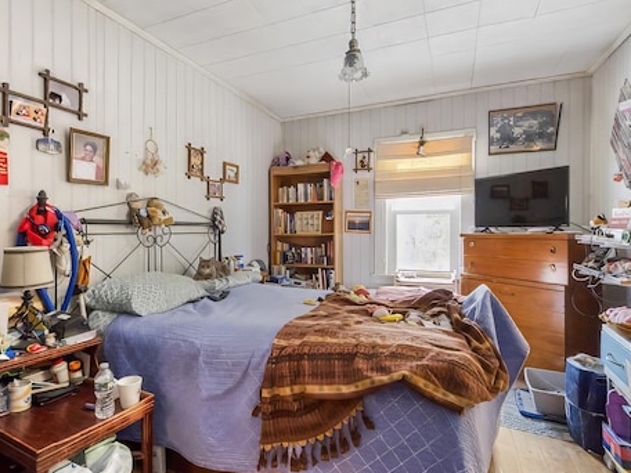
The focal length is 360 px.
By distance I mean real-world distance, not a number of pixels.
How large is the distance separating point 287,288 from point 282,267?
1239mm

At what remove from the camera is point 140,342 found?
5.66 ft

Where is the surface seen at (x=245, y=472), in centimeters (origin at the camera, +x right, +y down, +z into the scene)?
(-31, 103, 151)

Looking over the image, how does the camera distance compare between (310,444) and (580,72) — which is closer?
(310,444)

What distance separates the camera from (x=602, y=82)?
3.35 metres

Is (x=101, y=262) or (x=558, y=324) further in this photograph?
(x=558, y=324)

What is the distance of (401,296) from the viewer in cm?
237

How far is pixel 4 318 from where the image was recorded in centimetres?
143

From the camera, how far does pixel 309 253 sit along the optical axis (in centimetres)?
428

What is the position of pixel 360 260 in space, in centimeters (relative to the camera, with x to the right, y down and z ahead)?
(50, 29, 430)

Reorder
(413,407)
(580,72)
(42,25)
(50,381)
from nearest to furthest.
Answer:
1. (413,407)
2. (50,381)
3. (42,25)
4. (580,72)

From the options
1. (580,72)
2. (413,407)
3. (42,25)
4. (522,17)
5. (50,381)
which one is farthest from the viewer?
(580,72)

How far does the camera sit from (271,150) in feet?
14.6

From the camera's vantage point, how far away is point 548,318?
121 inches

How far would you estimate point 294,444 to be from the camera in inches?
55.5

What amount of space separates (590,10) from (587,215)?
1.71 m

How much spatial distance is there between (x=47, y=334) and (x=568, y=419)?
3.02 meters

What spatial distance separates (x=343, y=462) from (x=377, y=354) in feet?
1.40

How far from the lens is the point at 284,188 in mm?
4331

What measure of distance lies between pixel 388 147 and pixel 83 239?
320cm

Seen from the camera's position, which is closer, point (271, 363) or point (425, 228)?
point (271, 363)

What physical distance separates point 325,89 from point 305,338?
291cm

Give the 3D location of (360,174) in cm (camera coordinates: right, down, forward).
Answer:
(49, -69, 430)
